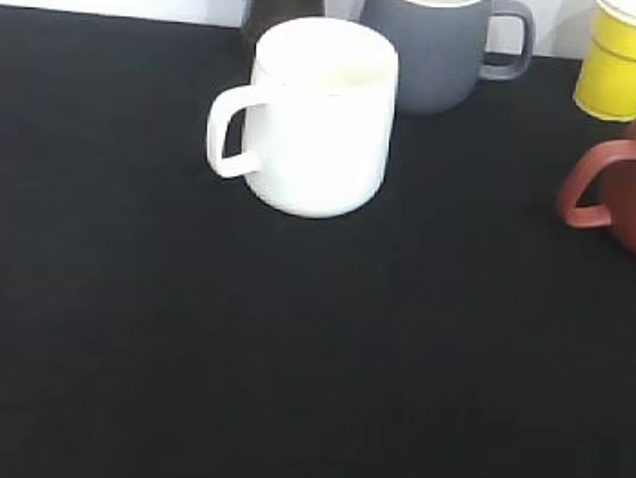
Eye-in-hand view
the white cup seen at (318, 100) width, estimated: 97 mm
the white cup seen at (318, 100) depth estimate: 463 mm
